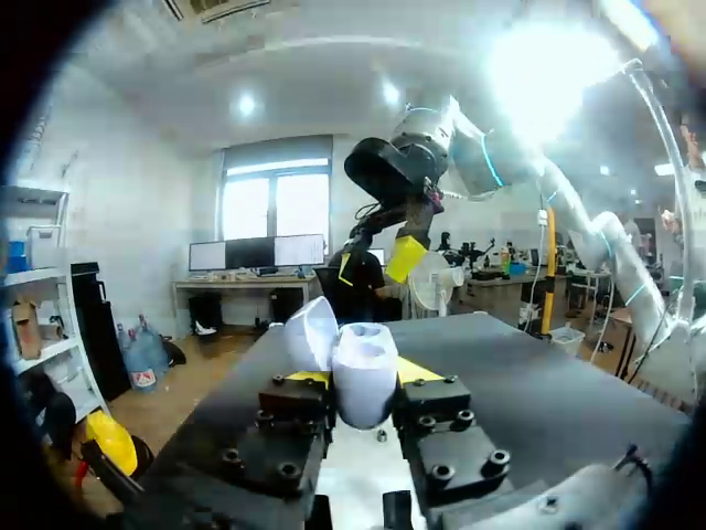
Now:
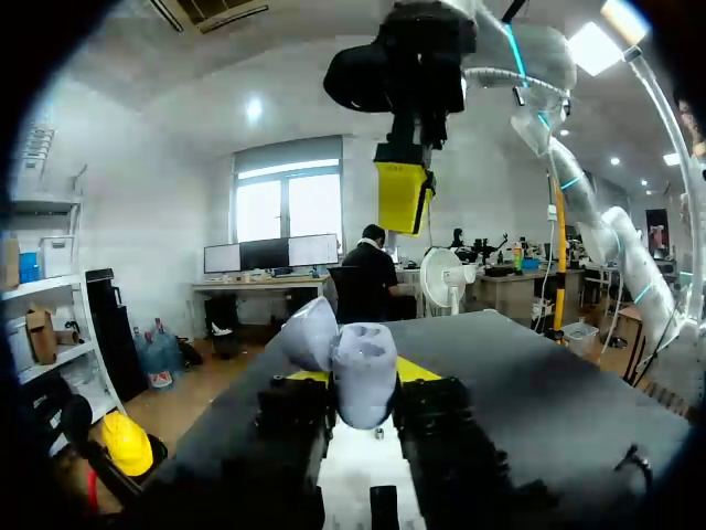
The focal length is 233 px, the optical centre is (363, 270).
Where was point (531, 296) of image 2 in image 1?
[518, 300]
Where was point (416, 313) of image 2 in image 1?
[401, 314]
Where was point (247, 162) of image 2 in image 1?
[236, 159]
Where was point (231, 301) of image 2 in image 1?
[215, 300]
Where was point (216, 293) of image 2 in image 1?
[201, 291]
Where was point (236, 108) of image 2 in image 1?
[228, 105]
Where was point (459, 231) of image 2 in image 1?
[447, 234]
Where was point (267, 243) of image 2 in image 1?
[253, 242]
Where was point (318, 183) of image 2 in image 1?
[306, 183]
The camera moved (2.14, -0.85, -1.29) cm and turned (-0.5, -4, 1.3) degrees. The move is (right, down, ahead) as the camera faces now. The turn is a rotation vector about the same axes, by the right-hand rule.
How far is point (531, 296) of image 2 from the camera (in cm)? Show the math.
In image 1: (518, 300)
Lens distortion: too large to triangulate
Depth ≈ 135.1 cm
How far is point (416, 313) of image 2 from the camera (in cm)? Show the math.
In image 1: (401, 314)
Lens distortion: small
With the camera's turn undone = (401, 314) rotated by (0.5, 4, -1.3) degrees = (419, 311)
Disparity in x = 419 - 416 = 3 px, too small to triangulate
Depth ≈ 205.4 cm
